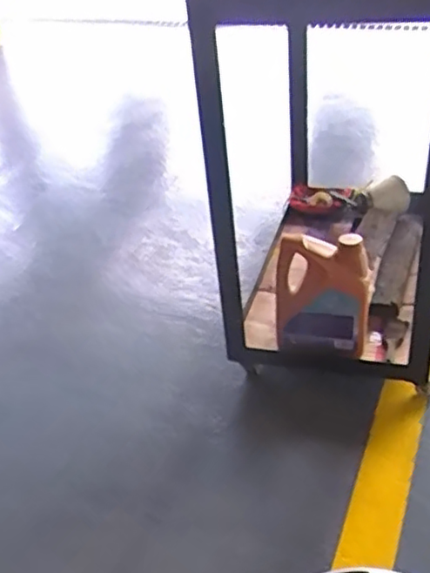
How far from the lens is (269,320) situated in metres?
1.512

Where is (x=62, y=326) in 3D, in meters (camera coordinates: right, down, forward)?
(-0.406, 0.109, 1.726)

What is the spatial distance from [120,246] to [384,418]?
3.358ft

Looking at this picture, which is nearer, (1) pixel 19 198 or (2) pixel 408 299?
(2) pixel 408 299

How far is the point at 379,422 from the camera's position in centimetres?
136.8

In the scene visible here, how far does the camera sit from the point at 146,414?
1422 millimetres

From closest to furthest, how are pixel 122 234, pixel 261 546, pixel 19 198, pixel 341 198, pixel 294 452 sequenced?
pixel 261 546
pixel 294 452
pixel 341 198
pixel 122 234
pixel 19 198

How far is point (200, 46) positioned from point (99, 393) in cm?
81.0

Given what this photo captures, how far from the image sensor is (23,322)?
1748mm

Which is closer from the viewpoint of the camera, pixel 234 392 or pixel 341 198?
pixel 234 392

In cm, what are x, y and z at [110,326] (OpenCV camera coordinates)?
(-27.0, 10.6, 168.5)

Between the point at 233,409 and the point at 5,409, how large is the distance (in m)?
0.552

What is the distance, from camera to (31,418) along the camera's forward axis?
4.851ft

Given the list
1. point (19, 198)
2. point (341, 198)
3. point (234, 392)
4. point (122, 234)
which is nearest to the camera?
point (234, 392)

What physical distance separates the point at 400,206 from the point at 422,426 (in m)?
0.662

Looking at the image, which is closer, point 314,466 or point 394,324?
point 314,466

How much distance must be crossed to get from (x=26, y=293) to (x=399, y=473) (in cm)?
114.3

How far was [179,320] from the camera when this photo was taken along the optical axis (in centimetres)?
167.1

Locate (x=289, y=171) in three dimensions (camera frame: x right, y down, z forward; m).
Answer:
(0.226, -0.349, 1.970)

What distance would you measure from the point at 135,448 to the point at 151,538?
0.217 meters

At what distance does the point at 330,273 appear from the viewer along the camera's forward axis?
1.331 meters

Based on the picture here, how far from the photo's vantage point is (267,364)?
1.412m

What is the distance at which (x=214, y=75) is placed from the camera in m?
1.101
